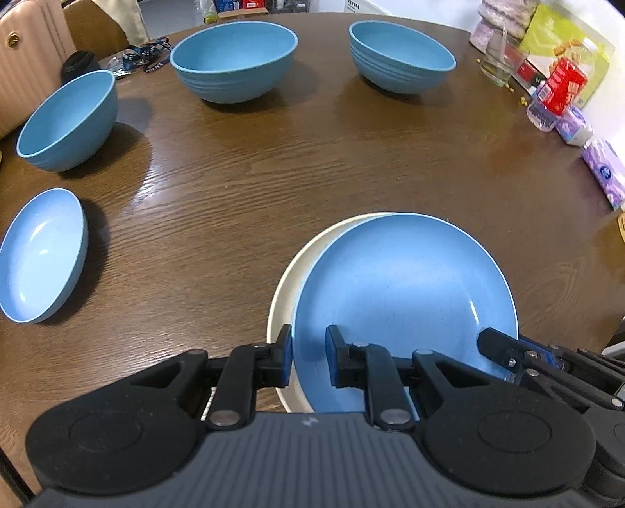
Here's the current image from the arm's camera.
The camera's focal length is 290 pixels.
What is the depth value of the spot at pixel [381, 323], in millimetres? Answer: 173 mm
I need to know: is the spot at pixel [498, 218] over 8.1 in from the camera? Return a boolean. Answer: true
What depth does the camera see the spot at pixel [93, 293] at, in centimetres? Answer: 21.1 cm
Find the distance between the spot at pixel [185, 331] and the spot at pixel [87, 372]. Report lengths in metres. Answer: 0.108 m
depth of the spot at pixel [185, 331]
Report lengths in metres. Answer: 0.210 m
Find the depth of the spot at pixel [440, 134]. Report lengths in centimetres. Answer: 32.7 cm
